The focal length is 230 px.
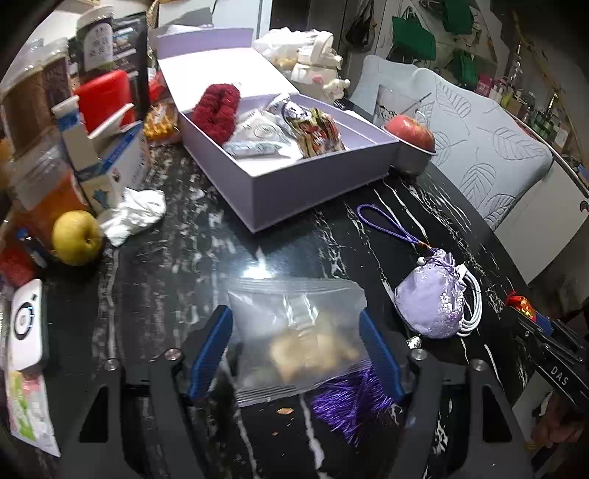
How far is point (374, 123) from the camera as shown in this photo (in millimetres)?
372

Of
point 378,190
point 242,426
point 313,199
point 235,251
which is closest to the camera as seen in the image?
point 242,426

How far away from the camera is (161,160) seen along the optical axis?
273 millimetres

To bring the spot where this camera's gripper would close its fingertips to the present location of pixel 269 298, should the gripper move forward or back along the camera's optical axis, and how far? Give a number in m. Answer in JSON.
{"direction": "forward", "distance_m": 0.025}

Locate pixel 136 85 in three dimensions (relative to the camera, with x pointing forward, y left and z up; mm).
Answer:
(249, 283, 294)

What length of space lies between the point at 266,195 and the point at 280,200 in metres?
0.018

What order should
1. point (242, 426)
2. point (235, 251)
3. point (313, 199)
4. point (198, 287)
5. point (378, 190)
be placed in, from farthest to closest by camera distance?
point (378, 190)
point (313, 199)
point (235, 251)
point (198, 287)
point (242, 426)

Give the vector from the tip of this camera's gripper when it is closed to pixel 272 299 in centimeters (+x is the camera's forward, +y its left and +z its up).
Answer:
(2.5, 1.4, 0.0)

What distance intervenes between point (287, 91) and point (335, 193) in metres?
0.256

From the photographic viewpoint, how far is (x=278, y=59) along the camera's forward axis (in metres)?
0.389

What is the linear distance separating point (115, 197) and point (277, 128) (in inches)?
8.44

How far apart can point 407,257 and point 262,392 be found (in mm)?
176

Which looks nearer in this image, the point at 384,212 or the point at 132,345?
the point at 132,345

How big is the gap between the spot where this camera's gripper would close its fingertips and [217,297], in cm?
6.3

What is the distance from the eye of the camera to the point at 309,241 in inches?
7.96

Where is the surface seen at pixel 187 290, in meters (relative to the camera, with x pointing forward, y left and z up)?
(0.159, 0.082, -0.032)

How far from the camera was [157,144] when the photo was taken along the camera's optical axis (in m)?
0.295

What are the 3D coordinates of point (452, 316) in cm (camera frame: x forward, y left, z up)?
(13.3, -11.9, -5.0)

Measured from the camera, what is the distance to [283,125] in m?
0.321

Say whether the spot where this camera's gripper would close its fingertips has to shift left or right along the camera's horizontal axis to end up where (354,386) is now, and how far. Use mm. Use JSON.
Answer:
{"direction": "right", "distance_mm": 40}

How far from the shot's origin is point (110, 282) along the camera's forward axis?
0.492ft

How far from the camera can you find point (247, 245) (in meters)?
0.192

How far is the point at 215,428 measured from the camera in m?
0.101

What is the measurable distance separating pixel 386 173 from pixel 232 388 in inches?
12.35

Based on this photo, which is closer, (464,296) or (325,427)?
(325,427)

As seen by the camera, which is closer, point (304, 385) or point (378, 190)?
point (304, 385)

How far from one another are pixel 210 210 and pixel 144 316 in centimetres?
12.1
